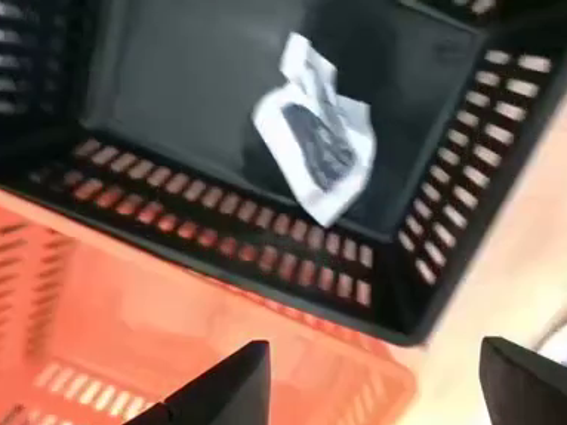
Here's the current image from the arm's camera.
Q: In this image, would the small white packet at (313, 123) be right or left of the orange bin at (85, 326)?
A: right
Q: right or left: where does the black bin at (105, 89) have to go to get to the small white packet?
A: right
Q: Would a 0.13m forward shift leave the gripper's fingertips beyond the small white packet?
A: Yes
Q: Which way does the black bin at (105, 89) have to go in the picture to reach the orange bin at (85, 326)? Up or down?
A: down
